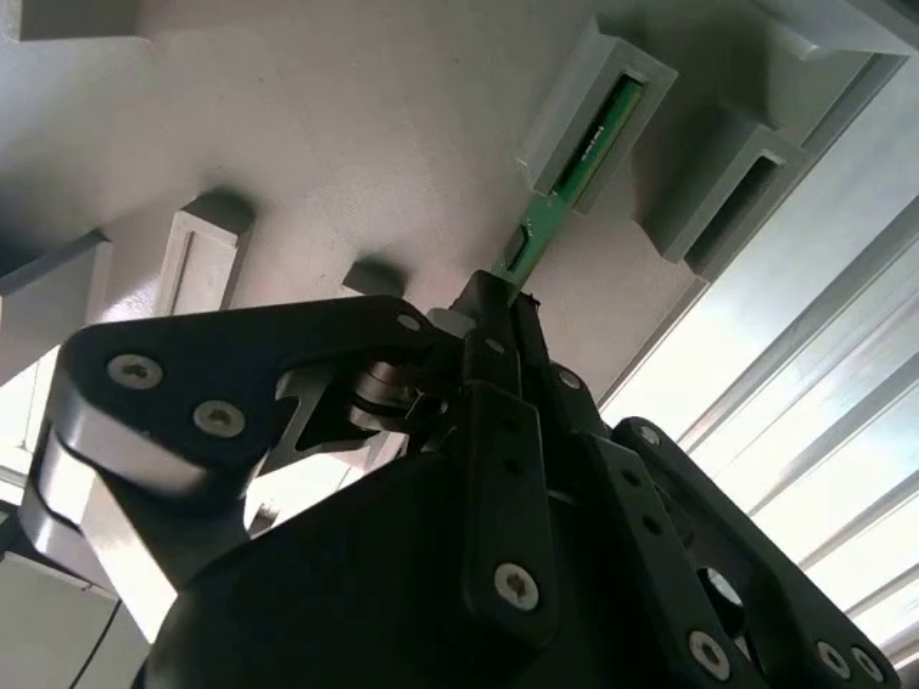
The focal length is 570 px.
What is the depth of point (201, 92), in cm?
14.4
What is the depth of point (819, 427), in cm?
19.3
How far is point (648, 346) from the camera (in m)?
0.179
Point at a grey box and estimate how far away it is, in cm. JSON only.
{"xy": [600, 58], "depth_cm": 12.2}
